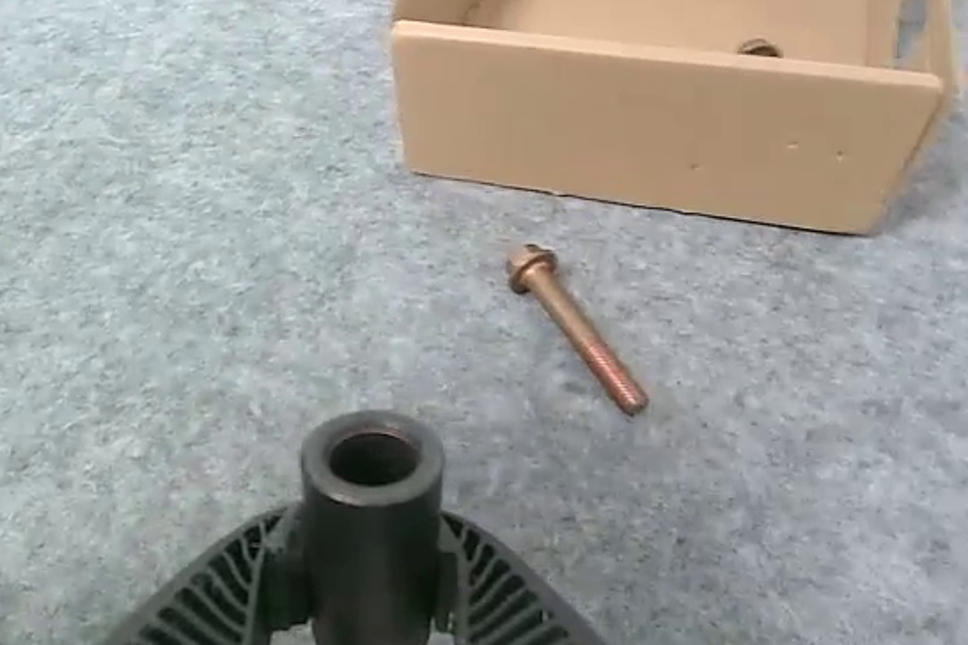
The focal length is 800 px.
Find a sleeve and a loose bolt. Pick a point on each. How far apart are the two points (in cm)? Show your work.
Sleeve: at (369, 539), depth ≈ 10.7 cm
Loose bolt: at (577, 326), depth ≈ 28.3 cm
Offset in the image plane ≈ 7.7 cm
Depth offset = 28.3 - 10.7 = 17.6 cm
Straight-line distance = √(offset in the image plane² + depth offset²) = √(7.7² + 17.6²) = 19.2 cm
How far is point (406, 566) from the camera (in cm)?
11.2
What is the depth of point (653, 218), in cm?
32.1
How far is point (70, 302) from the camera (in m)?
0.32
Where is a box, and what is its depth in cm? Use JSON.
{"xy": [658, 121], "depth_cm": 28.9}
